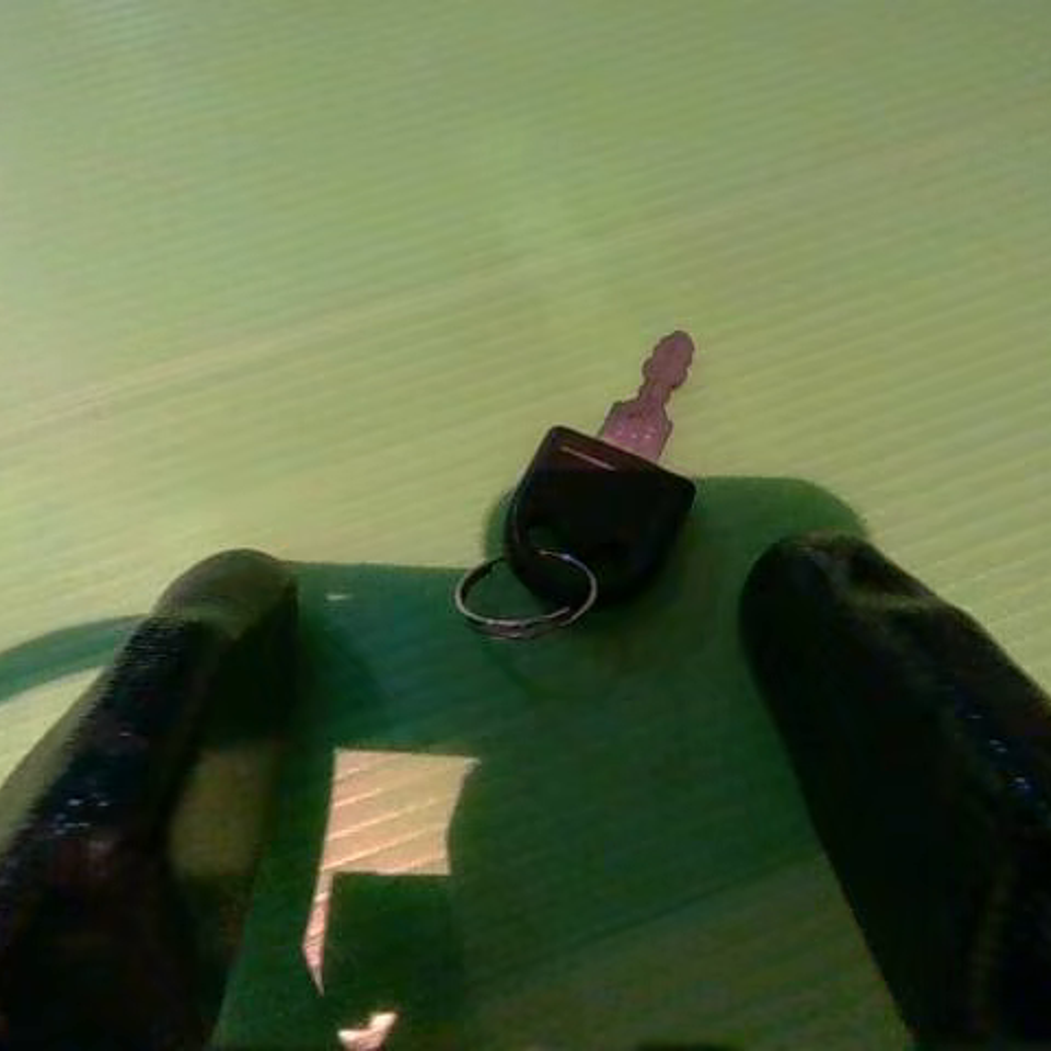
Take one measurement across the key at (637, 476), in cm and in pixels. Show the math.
Real size ≈ 2.0 cm
Endpoints: (550, 433), (691, 504)
Size in pixels = √((691 − 550)² + (504 − 433)²) = 158 px
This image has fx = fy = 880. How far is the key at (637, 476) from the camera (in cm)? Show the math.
Depth = focal length × real size / size in pixels = 880 × 2.0 / 158 = 11.1 cm
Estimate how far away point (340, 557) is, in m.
0.112
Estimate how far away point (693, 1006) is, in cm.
9.0
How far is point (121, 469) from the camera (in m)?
0.117
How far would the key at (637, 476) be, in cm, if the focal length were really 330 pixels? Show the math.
Depth = focal length × real size / size in pixels = 330 × 2.0 / 158 = 4.2 cm
